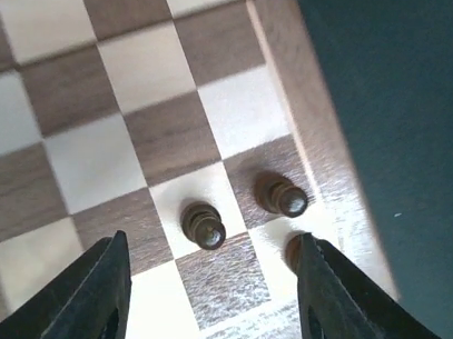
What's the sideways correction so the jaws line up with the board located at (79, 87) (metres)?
I'd say 0.052 m to the left.
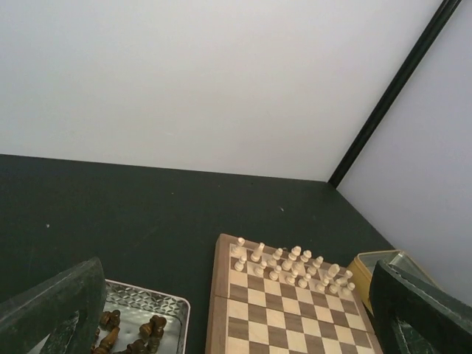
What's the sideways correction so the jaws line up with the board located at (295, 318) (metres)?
I'd say 0.088 m to the right.
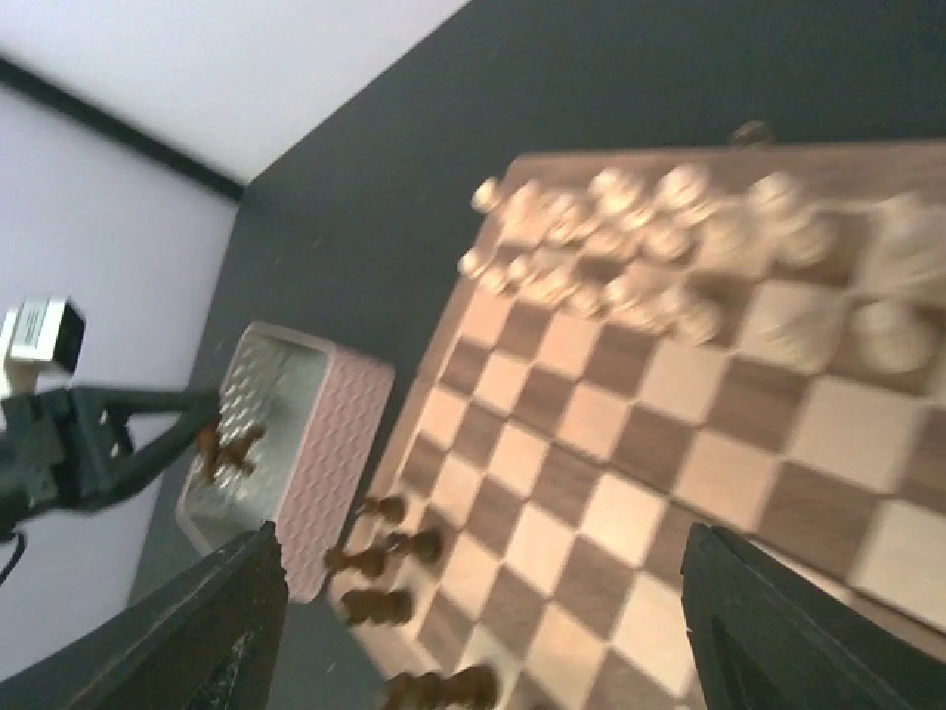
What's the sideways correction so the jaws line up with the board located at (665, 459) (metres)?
I'd say 0.070 m to the right.
